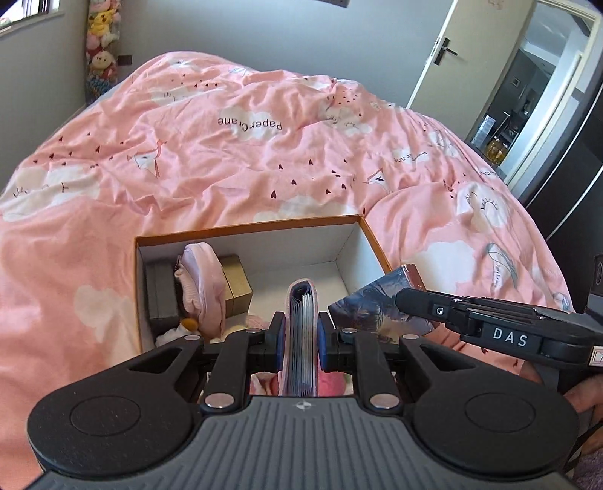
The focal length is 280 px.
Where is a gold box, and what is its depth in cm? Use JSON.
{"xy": [236, 285], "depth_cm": 34.0}
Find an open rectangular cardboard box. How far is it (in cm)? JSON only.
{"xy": [249, 231], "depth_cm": 33.5}
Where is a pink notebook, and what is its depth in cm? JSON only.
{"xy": [302, 339], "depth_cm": 13.4}
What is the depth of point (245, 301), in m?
0.348
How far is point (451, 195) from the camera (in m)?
0.675
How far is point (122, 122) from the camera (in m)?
0.542
